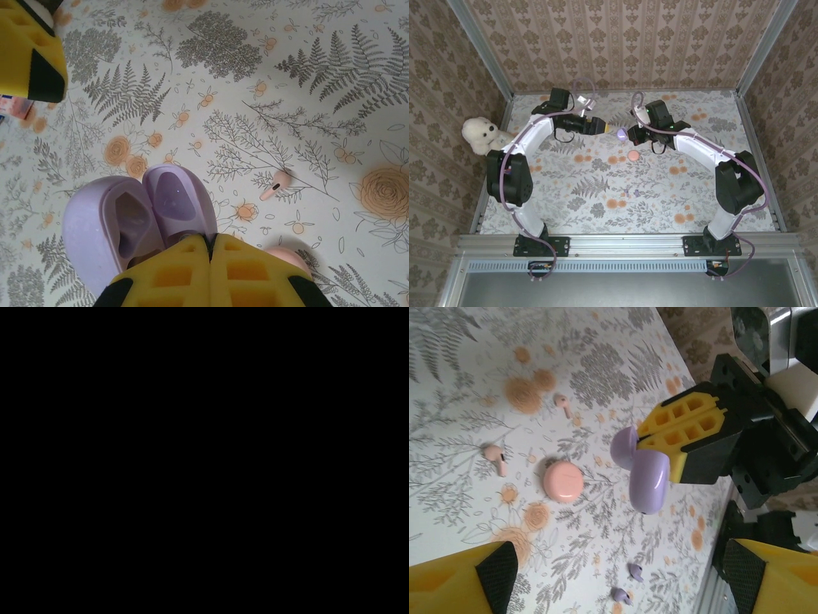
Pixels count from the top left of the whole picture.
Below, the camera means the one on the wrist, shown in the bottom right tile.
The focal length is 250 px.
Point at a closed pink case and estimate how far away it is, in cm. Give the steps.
Position in the image: (563, 481)
Opposite edges: (544, 475), (583, 488)
Span in the image = sqrt((583 - 544)^2 + (488 - 475)^2) = 41 px
True span ≈ 4.9 cm
Distance from the camera = focal length * true span / span in the image = 250 * 4.9 / 41 = 29.9 cm
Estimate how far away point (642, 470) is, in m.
0.139
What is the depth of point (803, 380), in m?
0.143
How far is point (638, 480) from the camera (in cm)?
13.9
